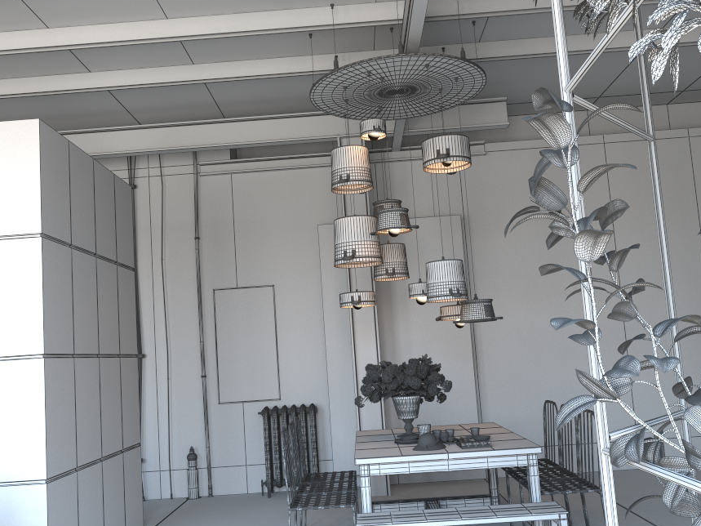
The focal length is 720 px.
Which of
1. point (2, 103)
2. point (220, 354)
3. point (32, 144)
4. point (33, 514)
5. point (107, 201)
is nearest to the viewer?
point (33, 514)

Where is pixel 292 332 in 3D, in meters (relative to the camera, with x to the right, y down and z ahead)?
(-0.68, 0.80, 8.40)

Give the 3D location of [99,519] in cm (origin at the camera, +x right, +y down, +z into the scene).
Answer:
(-195, 198, 554)

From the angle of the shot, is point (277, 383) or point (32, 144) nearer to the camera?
point (32, 144)

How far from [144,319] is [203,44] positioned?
344 cm

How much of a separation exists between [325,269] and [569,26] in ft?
11.8

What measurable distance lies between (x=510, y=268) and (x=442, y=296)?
3413mm

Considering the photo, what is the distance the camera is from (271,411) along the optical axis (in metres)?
8.06

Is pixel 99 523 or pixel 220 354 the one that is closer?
pixel 99 523

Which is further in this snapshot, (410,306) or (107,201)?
(410,306)

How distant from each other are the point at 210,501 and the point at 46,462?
3.39m

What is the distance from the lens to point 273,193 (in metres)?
8.61

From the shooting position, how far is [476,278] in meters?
8.44

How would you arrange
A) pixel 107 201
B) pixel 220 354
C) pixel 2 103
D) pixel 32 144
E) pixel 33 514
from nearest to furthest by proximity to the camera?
pixel 33 514 < pixel 32 144 < pixel 107 201 < pixel 2 103 < pixel 220 354

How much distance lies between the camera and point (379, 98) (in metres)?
6.31

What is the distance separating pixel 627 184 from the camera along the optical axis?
8.56 metres

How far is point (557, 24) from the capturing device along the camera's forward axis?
233 centimetres

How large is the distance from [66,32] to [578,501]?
20.0 ft

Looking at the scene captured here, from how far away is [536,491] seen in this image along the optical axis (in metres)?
4.76

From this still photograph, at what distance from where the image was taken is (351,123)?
8.05 metres

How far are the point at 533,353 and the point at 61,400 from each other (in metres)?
5.28

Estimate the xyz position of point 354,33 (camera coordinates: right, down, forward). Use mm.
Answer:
(36, -2051, 6500)

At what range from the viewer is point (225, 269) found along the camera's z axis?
8.51 m
